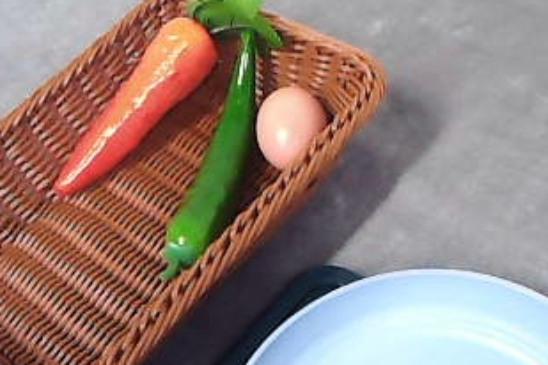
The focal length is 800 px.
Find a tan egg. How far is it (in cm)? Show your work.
Position in the image: (291, 116)
Edges: (261, 150), (313, 97)
Size in pixels = √((313 − 261)² + (150 − 97)²) = 74 px
True size ≈ 4.5 cm
Distance = focal length × true size / size in pixels = 800 × 4.5 / 74 = 48.6 cm
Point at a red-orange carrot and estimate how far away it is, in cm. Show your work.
Position in the image: (181, 54)
Edges: (85, 187), (202, 26)
Size in pixels = √((202 − 85)² + (187 − 26)²) = 199 px
True size ≈ 12.7 cm
Distance = focal length × true size / size in pixels = 800 × 12.7 / 199 = 51.1 cm
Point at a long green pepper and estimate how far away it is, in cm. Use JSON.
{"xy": [204, 213], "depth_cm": 44.9}
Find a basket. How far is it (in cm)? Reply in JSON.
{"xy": [20, 293], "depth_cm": 48.4}
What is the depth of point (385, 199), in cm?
48.7
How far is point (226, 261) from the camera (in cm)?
41.0
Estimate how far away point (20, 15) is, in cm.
68.0
